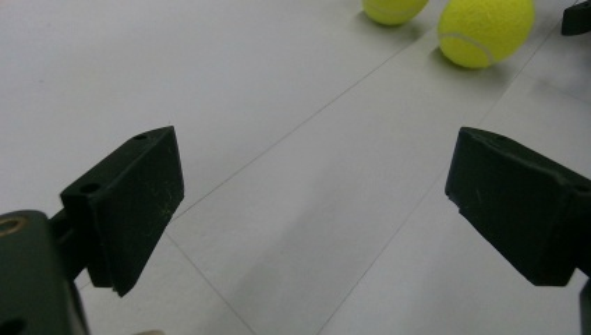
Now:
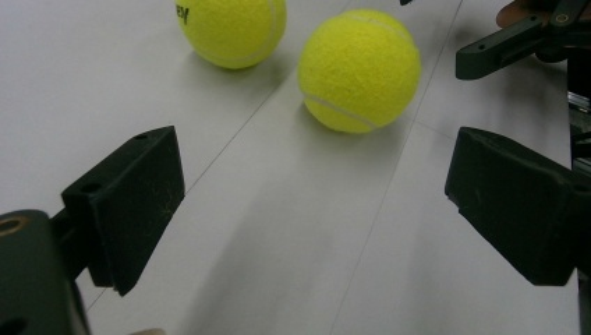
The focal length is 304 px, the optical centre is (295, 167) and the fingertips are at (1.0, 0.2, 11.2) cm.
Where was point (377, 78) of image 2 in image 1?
[502, 16]
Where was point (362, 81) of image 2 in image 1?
[491, 17]
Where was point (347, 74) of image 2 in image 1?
[481, 13]
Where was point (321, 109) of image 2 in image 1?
[454, 42]
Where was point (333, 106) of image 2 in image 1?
[465, 38]
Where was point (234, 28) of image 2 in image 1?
out of view
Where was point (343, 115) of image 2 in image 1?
[471, 44]
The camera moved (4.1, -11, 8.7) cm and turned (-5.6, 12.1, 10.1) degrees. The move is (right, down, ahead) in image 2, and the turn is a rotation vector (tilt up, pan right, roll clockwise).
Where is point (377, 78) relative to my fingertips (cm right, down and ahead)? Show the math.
Same point in image 1: (502, 16)
Lens distortion: small
Without the rotation = (502, 16) rotated by (5.6, -12.1, -10.1) degrees = (398, -32)
Disparity in y = -32 − 78 = -110 px
Pixels from centre = -32 − 167 = -199 px
Depth = (focal length × move down − pixels from centre × move ahead) ÷ disparity = (304 × (-11) − (-199) × 8.7) ÷ (-110) = (-3344 − (-1731.3)) ÷ (-110) = -1612.7 ÷ (-110) = 14.7 cm
Right of the camera = (x − centre x) × depth ÷ focal length = (377 − 295) × 14.7 ÷ 304 = 4.0 cm
Down from the camera = (y − centre y) × depth ÷ focal length = (78 − 167) × 14.7 ÷ 304 = -4.3 cm
Offset = (right, down, depth) − fingertips = (4.0, -4.3, 14.7) − (1.0, 0.2, 11.2) = (3.0, -4.5, 3.5) cm
Would the fingertips close on that exact spot? no
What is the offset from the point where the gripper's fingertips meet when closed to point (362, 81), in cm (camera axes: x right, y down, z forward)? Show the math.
Same point in image 1: (491, 17)
Lens distortion: small
Without the rotation = (491, 17) rotated by (5.6, -12.1, -10.1) degrees = (389, -31)
Disparity in y = -31 − 81 = -112 px
Pixels from centre = -31 − 167 = -198 px
Depth = (focal length × move down − pixels from centre × move ahead) ÷ disparity = (304 × (-11) − (-198) × 8.7) ÷ (-112) = (-3344 − (-1722.6)) ÷ (-112) = -1621.4 ÷ (-112) = 14.5 cm
Right of the camera = (x − centre x) × depth ÷ focal length = (362 − 295) × 14.5 ÷ 304 = 3.2 cm
Down from the camera = (y − centre y) × depth ÷ focal length = (81 − 167) × 14.5 ÷ 304 = -4.1 cm
Offset = (right, down, depth) − fingertips = (3.2, -4.1, 14.5) − (1.0, 0.2, 11.2) = (2.2, -4.3, 3.3) cm
Would the fingertips close on that exact spot? no
